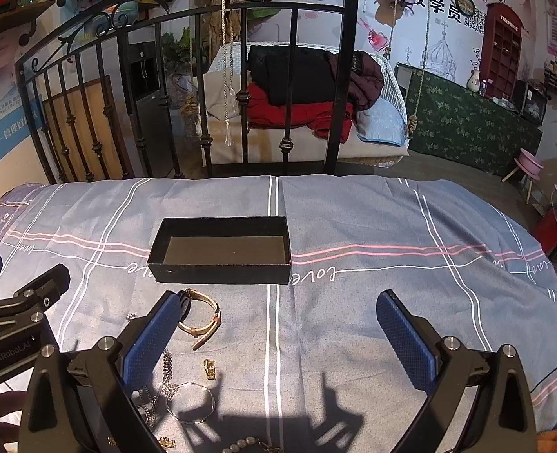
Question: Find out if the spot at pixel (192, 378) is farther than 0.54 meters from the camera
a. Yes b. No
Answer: b

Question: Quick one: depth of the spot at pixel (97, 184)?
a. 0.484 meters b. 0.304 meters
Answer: a

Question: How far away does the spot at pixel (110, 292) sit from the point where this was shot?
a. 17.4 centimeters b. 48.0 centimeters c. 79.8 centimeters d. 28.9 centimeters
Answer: d

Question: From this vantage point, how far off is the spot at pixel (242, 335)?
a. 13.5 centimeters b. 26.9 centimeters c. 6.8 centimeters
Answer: b

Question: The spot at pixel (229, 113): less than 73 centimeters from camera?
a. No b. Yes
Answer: a

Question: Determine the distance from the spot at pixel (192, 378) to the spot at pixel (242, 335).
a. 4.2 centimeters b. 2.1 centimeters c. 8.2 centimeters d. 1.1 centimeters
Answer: c

